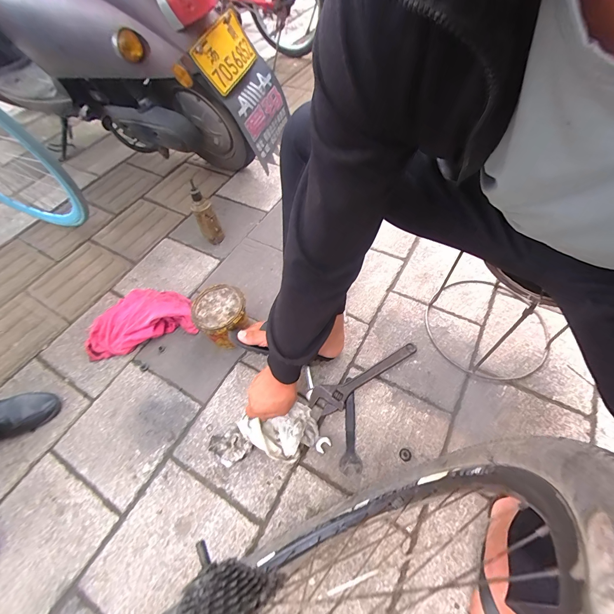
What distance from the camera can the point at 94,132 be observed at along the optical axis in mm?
1338

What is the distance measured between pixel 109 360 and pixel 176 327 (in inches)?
7.10

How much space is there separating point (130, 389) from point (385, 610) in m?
0.68

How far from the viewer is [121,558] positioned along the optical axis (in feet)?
1.88

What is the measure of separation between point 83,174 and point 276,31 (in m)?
1.27

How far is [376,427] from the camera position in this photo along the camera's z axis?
0.68m

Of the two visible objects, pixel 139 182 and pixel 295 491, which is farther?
pixel 139 182

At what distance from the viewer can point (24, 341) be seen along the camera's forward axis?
32.64 inches

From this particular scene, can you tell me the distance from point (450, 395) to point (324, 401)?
28.5cm

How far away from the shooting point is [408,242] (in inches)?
37.52

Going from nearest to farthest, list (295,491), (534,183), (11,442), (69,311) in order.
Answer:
(534,183) → (295,491) → (11,442) → (69,311)

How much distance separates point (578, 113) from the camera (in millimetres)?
164

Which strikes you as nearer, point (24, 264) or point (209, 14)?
point (209, 14)

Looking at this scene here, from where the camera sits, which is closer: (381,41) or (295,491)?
(381,41)

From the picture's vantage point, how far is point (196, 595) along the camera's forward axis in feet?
0.88

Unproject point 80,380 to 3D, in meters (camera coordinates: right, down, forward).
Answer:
(-0.562, 0.184, 0.775)

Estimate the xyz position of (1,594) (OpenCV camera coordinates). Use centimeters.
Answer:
(-54.3, 51.1, 55.4)

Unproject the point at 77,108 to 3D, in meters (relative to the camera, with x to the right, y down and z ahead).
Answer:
(-0.750, -0.647, 1.017)

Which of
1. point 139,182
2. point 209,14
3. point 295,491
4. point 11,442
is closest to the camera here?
point 295,491

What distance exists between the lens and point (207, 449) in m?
0.67

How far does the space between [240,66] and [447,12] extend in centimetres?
89.8

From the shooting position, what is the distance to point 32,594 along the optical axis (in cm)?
55.2

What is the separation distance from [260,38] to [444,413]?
6.973ft
